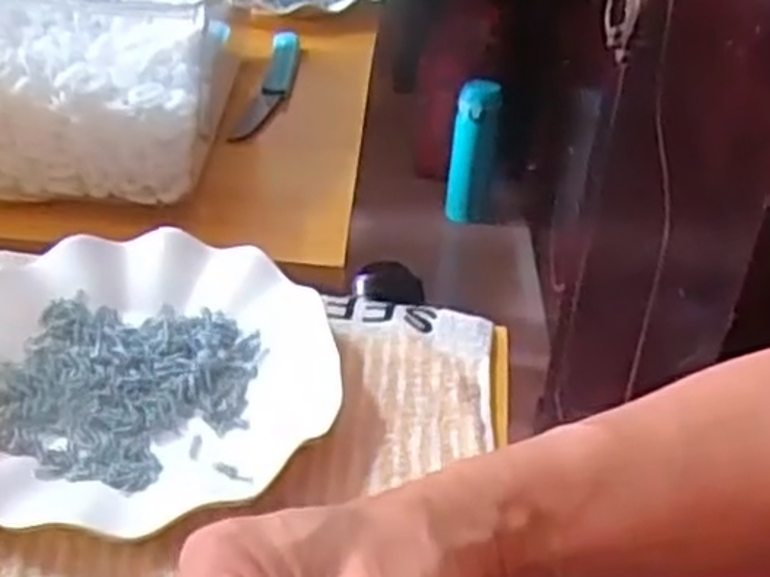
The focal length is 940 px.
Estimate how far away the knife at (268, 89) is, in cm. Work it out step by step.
Edges: (294, 31), (244, 140)
Real size across the line of sight ~ 9.1 cm
Size in pixels = sqrt((294 - 244)**2 + (140 - 31)**2) = 120 px
Distance = focal length * real size / size in pixels = 940 * 9.1 / 120 = 71.3 cm
